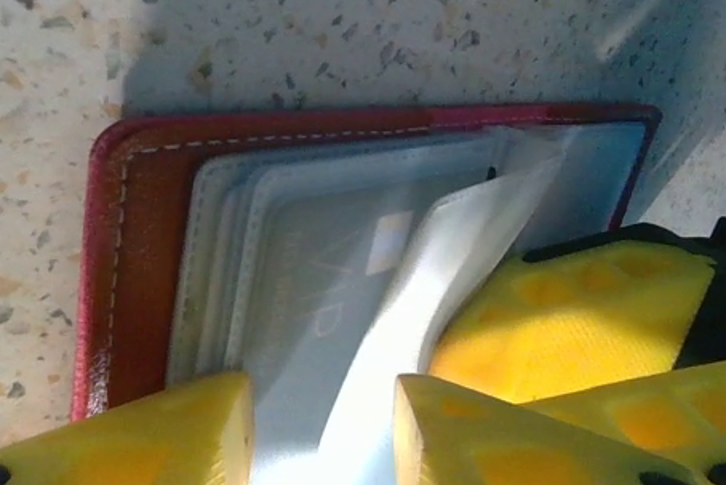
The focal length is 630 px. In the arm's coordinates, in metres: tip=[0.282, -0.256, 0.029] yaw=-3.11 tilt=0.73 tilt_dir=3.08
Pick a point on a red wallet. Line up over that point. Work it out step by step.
Red wallet: at (144, 160)
Where the gripper would land: (280, 366)
Error right in the image ≈ -0.014 m
Error up in the image ≈ 0.040 m
Image right, in the arm's axes = (cos(yaw), sin(yaw)) = (cos(-3.11), sin(-3.11)) = (-1.000, -0.032)
Image up, in the arm's axes = (-sin(yaw), cos(yaw)) = (0.032, -1.000)
Move = error right × image right + error up × image up = -0.014 × (-1.000, -0.032) + 0.040 × (0.032, -1.000) = (0.015, -0.040) m
New position = tip + move = (0.282, -0.256) + (0.015, -0.040) = (0.297, -0.296) m
Distance to move = √(0.015² + (-0.040)²) = 0.043 m
Already lined up (within 0.02 m)? 0.043 ≥ 0.02, so no
